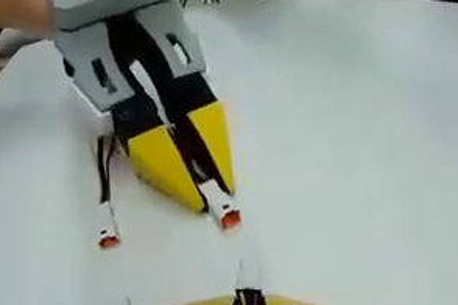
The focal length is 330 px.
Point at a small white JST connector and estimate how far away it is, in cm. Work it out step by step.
Location: (221, 207)
Edges: (205, 182), (234, 226)
Apparent size = √((234 - 205)² + (226 - 182)²) = 53 px
Actual size ≈ 2.7 cm
Depth = focal length × actual size / apparent size = 330 × 2.7 / 53 = 16.8 cm
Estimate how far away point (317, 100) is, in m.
0.252
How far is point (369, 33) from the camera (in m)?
0.397
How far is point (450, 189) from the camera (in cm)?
16.8
